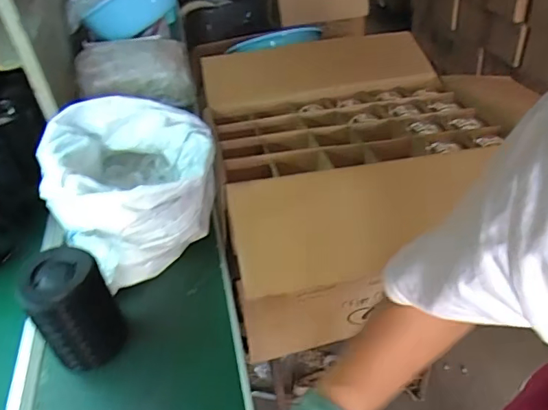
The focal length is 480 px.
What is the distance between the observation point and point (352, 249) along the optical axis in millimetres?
993

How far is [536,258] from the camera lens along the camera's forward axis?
0.747 feet

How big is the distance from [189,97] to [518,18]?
1.428m

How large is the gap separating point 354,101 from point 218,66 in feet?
1.367

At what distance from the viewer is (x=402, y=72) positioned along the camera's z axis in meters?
1.656

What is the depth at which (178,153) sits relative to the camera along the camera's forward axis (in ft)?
3.324

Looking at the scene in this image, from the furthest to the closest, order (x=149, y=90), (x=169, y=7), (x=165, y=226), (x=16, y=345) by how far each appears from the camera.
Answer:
1. (x=169, y=7)
2. (x=149, y=90)
3. (x=16, y=345)
4. (x=165, y=226)

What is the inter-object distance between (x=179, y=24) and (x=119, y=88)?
0.730 metres

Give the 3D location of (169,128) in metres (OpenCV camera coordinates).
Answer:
(-0.221, -0.162, 1.021)

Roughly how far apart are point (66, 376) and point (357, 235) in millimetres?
586

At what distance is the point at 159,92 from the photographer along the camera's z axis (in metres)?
1.467

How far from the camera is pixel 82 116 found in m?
1.042

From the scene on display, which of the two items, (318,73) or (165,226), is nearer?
(165,226)

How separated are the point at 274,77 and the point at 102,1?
0.580m

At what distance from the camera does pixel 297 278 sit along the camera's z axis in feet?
3.298

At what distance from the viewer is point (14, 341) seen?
3.437 feet

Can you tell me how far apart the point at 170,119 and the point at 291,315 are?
0.494 m

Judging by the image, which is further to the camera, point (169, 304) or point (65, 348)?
point (169, 304)

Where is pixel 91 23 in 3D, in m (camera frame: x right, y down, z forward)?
(-0.585, -0.583, 1.551)

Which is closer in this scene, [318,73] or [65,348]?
[65,348]

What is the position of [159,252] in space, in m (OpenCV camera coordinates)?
(-0.213, 0.089, 0.900)

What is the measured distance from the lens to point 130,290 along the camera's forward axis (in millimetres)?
898

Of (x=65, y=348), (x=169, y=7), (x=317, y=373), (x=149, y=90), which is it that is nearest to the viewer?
(x=65, y=348)
